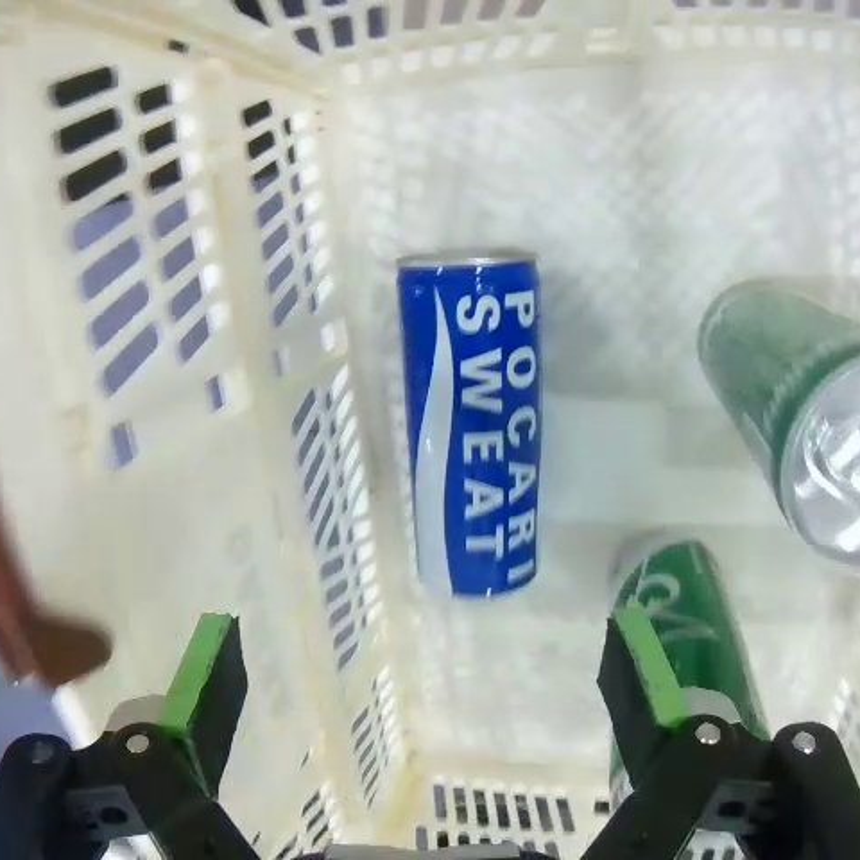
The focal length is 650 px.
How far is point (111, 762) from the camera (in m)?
0.09
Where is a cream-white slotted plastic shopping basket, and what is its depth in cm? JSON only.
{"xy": [162, 269], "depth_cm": 15.7}
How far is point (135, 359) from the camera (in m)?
0.15
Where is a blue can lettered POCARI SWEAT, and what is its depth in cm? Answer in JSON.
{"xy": [472, 421], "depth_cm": 20.6}
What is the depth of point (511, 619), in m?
0.30
